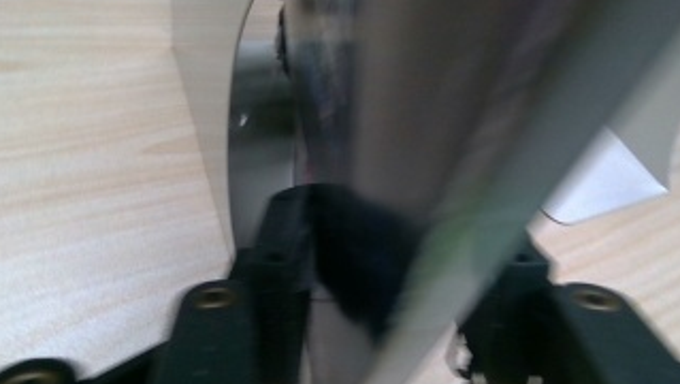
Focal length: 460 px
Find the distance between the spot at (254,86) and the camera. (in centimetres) 21.4 centimetres.
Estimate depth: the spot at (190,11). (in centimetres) 16.4 centimetres.
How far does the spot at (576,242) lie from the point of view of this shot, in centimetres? 20.6 centimetres.
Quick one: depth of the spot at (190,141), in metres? 0.186 metres.
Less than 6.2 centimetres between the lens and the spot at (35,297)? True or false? False.
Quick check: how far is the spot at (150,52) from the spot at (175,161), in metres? 0.067 metres.
